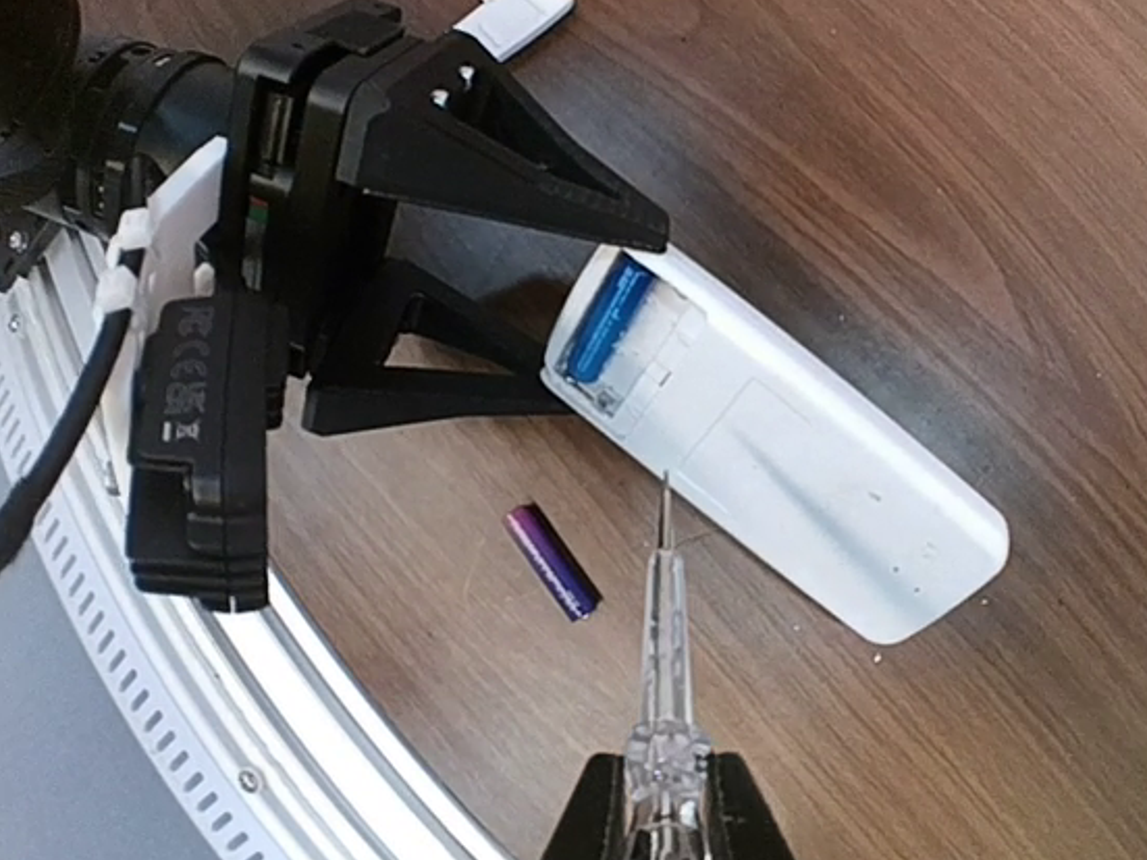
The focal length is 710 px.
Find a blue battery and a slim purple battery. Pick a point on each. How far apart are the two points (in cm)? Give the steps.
Blue battery: at (618, 300), depth ≈ 17.7 cm
Slim purple battery: at (530, 528), depth ≈ 23.5 cm
Gap across the image ≈ 7.6 cm
Depth gap = 23.5 - 17.7 = 5.8 cm
Distance = √(gap across the image² + depth gap²) = √(7.6² + 5.8²) = 9.6 cm
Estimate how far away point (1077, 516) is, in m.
0.221
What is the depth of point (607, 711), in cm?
23.0
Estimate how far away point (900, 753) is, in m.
0.218
